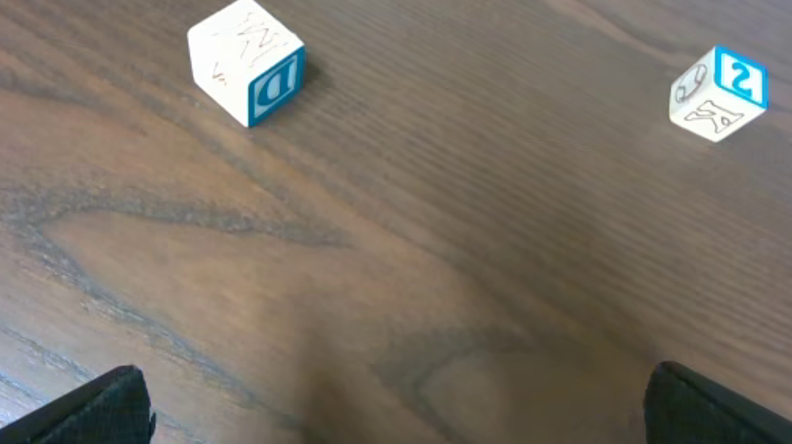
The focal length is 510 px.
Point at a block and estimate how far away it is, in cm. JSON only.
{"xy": [245, 52], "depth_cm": 17.7}
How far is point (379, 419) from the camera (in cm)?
17.0
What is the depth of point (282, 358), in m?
0.170
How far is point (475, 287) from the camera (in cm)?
19.8
